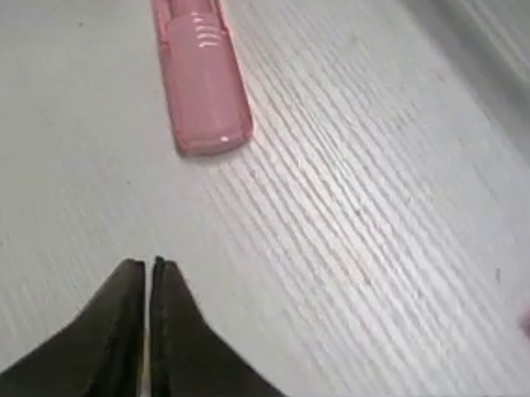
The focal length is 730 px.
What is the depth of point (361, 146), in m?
0.25
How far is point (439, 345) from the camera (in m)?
0.23
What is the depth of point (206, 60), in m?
0.25
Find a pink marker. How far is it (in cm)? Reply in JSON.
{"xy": [202, 75], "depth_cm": 25.2}
